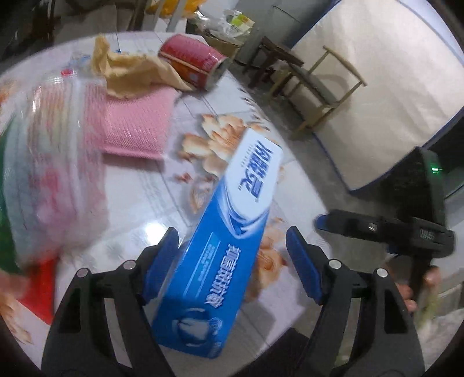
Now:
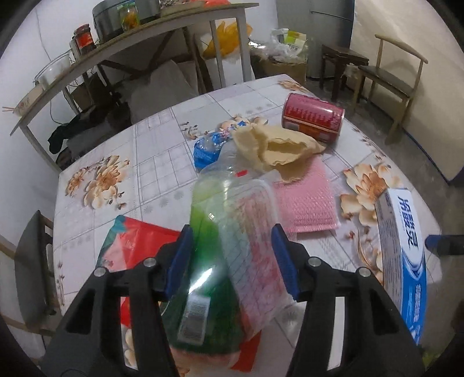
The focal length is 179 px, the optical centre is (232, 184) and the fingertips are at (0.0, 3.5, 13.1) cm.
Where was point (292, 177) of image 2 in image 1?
[126, 93]
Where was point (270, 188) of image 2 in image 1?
[81, 86]
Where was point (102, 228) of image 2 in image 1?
out of view
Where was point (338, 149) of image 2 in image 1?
[209, 98]
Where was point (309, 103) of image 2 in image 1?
[191, 43]
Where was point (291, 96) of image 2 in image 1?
[176, 36]
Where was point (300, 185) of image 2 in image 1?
[132, 105]
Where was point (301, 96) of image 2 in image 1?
[187, 38]
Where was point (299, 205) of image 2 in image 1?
[120, 122]
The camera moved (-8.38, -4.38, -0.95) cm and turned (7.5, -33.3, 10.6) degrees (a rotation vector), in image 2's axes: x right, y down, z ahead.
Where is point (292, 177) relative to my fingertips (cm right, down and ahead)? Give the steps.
Same point in image 1: (126, 93)
Lens distortion: too large to triangulate
Estimated depth: about 17.9 cm
Right of the camera: about 6.2 cm
Down from the camera: about -0.8 cm
Offset = (right, down, depth) - fingertips = (6.2, -0.8, 17.9) - (0.0, 3.5, 13.1) = (6.2, -4.3, 4.8) cm
Would closing now pinch that exact spot? no
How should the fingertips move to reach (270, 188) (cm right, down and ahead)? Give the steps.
Same point in image 1: (81, 86)
Lens distortion: too large to triangulate
Estimated depth: about 13.9 cm
Right of the camera = (x - centre x) * depth / focal length = (270 - 232) * 13.9 / 179 = 3.0 cm
Down from the camera = (y - centre y) * depth / focal length = (188 - 184) * 13.9 / 179 = 0.3 cm
Offset = (right, down, depth) - fingertips = (3.0, 0.3, 13.9) - (0.0, 3.5, 13.1) = (3.0, -3.2, 0.8) cm
Would closing now pinch that exact spot? no
